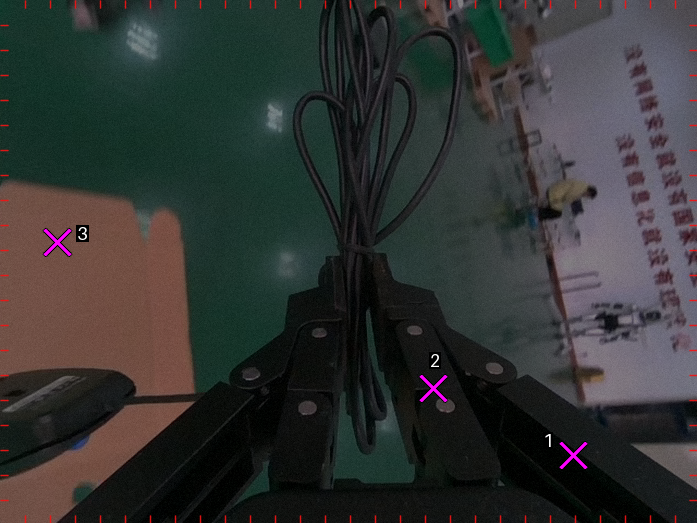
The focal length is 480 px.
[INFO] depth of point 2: 9.4 cm
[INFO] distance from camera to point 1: 8.1 cm
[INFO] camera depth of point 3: 44.9 cm
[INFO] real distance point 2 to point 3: 46.7 cm
